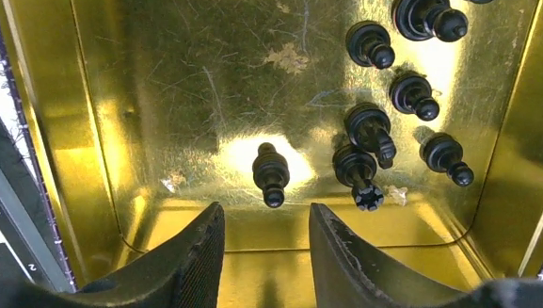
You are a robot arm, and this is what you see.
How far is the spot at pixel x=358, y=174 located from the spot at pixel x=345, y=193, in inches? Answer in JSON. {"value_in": 0.9}
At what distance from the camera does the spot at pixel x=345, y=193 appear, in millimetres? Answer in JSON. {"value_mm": 186}
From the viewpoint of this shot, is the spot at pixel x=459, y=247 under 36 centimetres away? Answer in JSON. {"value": true}
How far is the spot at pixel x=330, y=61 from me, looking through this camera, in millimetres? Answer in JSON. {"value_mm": 156}
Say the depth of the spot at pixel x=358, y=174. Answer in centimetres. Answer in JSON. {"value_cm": 16.5}
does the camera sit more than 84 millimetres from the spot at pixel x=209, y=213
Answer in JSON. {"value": true}
